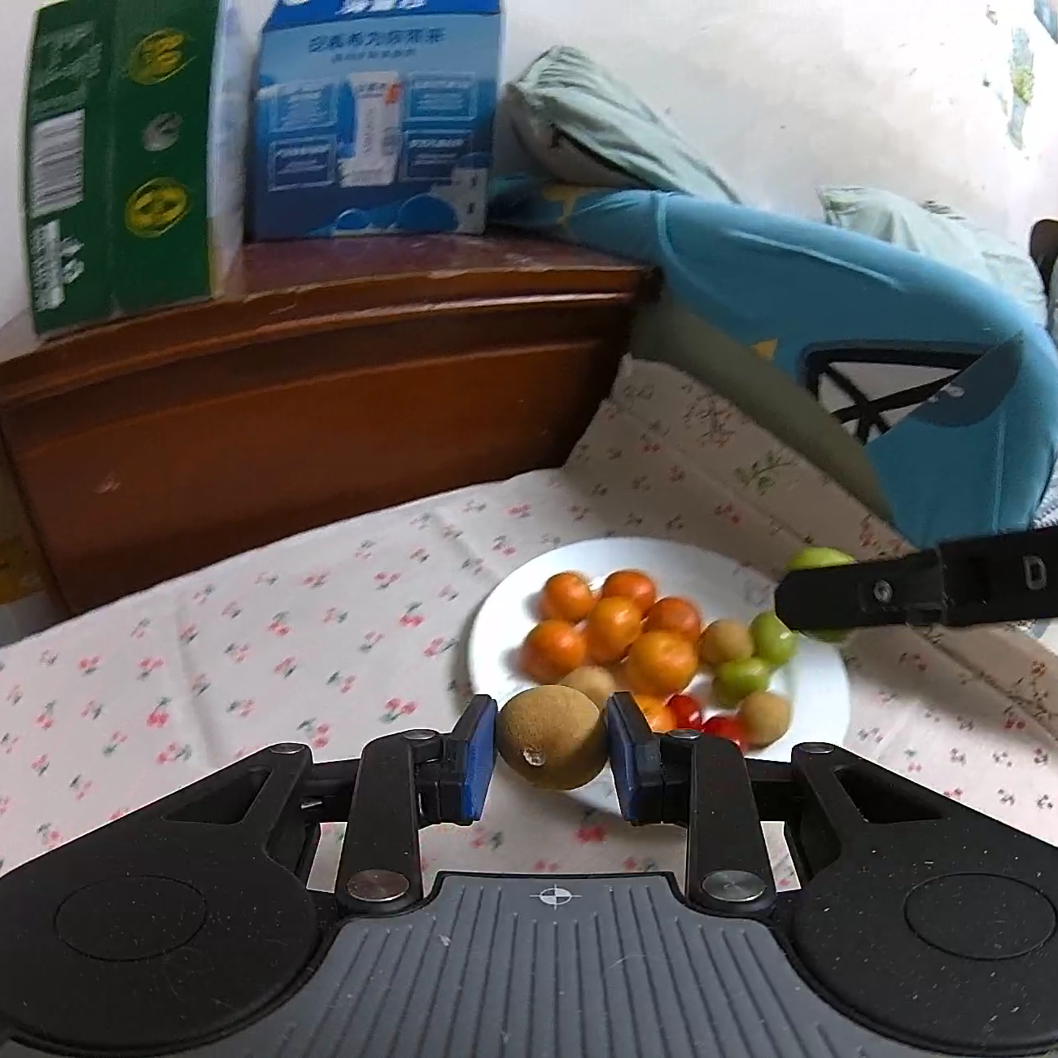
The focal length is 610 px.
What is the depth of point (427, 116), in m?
0.442
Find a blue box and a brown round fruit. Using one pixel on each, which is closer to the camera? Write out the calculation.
Blue box: at (378, 123), depth: about 44.0 cm
Brown round fruit: at (553, 737), depth: about 14.0 cm
Comparison: 14.0 < 44.0
Answer: brown round fruit
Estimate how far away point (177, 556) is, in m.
0.352
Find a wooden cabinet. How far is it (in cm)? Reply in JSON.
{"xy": [296, 391], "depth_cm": 34.1}
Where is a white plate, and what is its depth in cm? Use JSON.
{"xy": [825, 684], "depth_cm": 30.9}
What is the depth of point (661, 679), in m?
0.290
